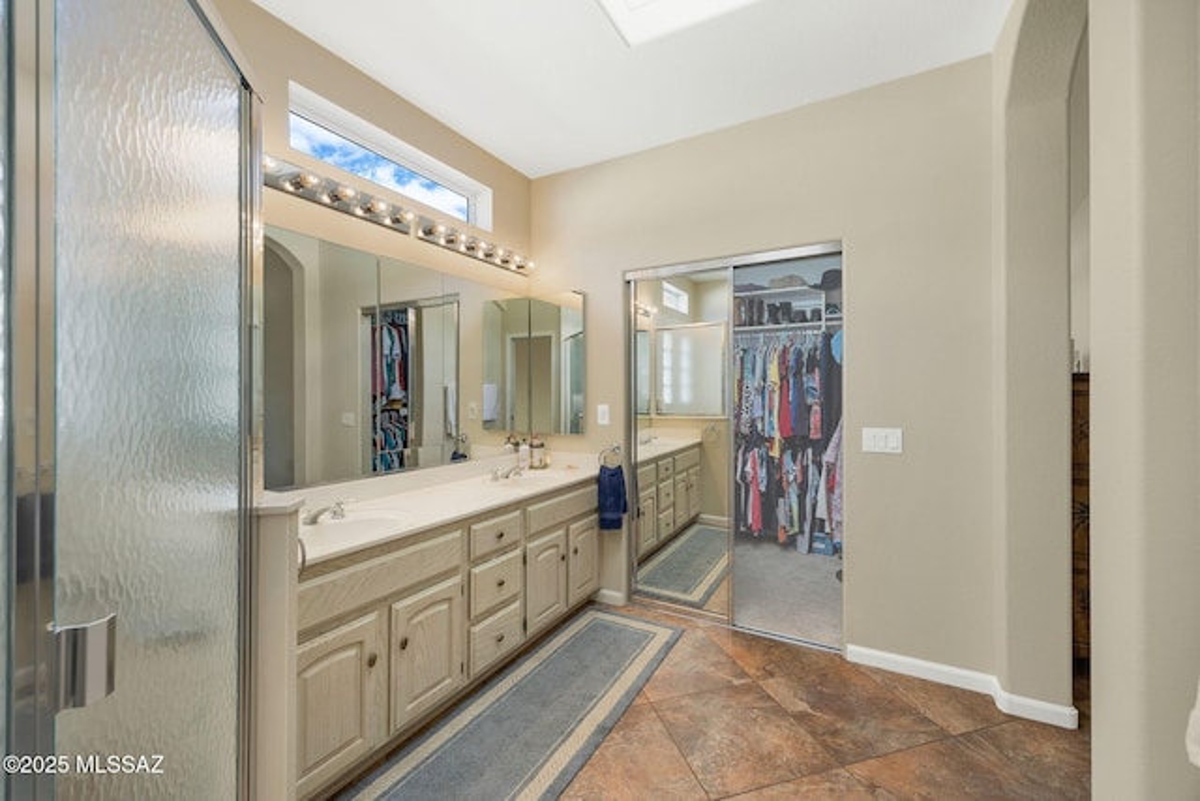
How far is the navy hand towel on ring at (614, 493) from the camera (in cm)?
287.7
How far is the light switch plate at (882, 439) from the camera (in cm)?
229.1
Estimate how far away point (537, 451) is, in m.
3.10
